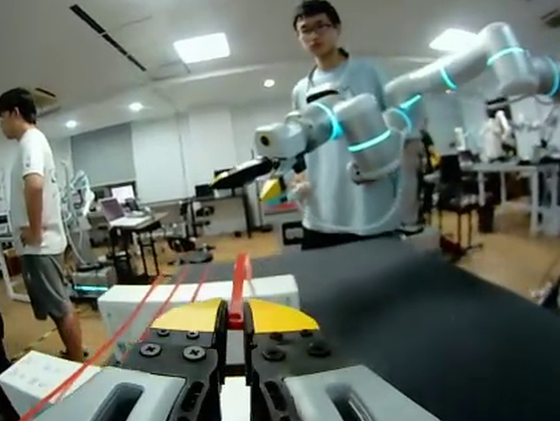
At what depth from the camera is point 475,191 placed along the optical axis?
3.783 m

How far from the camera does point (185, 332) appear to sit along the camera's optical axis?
8.1cm

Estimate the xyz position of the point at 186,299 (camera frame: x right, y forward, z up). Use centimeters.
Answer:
(-11.7, 34.2, -11.8)

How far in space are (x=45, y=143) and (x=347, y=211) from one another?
1.430 m

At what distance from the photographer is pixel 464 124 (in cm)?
432.8

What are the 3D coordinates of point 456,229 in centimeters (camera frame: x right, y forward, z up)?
(227.5, 309.9, -30.7)

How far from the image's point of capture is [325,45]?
0.862 metres

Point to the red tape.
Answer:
(237, 296)

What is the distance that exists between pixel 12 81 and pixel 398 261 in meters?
4.021

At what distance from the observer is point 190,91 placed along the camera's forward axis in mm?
3956

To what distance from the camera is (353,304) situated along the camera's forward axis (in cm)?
49.7

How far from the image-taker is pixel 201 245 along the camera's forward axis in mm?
4252

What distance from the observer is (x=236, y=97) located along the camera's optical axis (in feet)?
15.029

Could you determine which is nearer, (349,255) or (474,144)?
(349,255)

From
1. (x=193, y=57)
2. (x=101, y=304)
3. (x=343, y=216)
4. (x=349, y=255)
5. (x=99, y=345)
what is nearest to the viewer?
(x=101, y=304)

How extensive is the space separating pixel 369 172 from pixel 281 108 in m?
4.407

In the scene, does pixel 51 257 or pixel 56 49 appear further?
pixel 56 49

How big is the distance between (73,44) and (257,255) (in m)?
3.265
